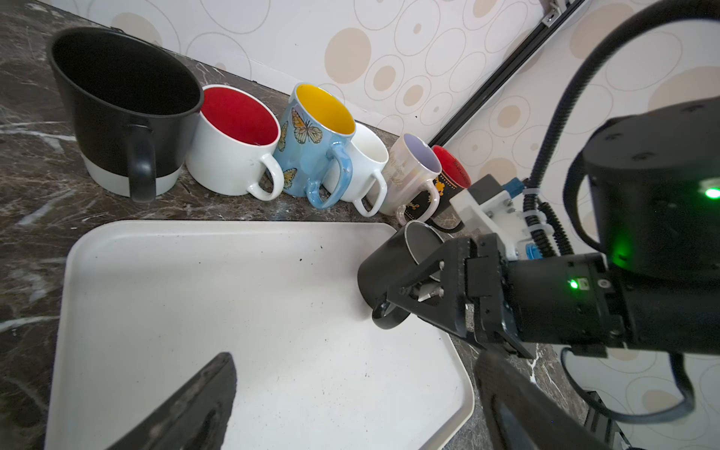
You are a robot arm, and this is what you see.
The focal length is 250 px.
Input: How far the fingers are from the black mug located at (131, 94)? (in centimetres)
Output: Approximately 29.6 centimetres
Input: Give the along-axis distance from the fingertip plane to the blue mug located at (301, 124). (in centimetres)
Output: Approximately 23.9 centimetres
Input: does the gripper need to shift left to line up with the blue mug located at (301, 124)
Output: Yes
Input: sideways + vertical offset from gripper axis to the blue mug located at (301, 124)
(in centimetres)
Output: Left by 5.9 centimetres, up by 5.6 centimetres
